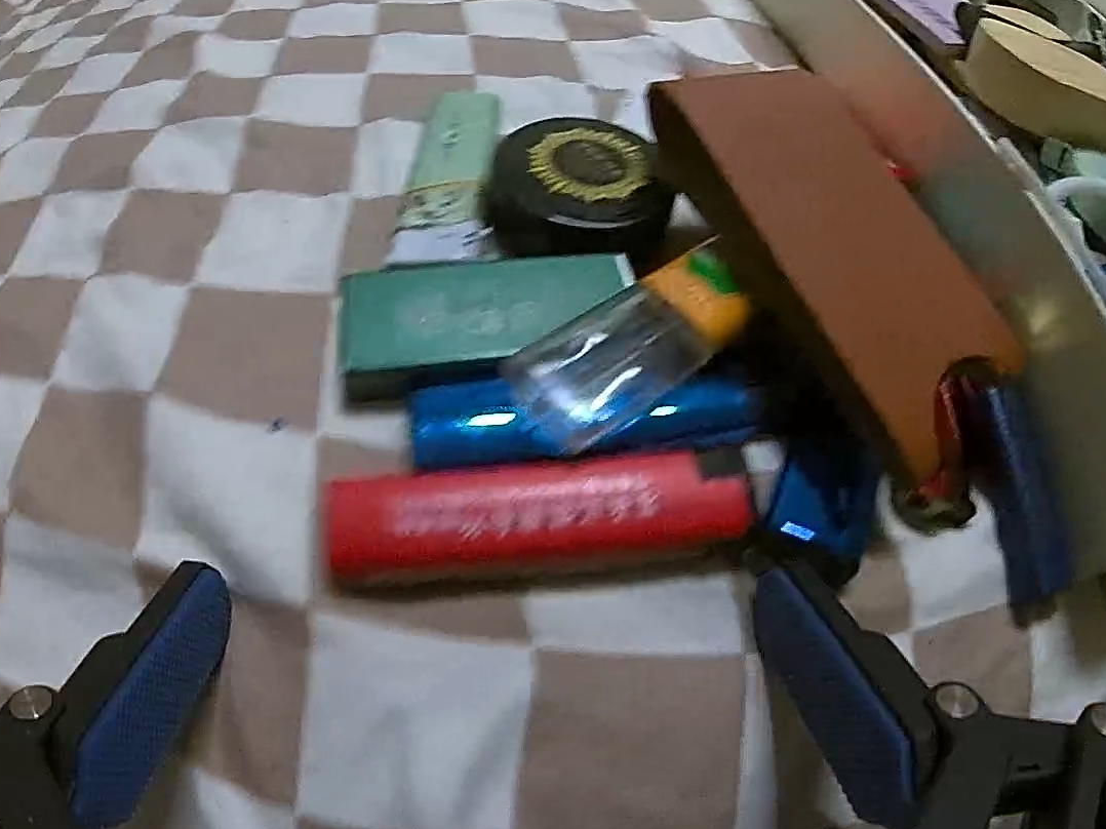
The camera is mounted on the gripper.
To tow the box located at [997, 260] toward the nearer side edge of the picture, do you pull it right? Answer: yes
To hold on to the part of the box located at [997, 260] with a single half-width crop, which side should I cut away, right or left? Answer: left
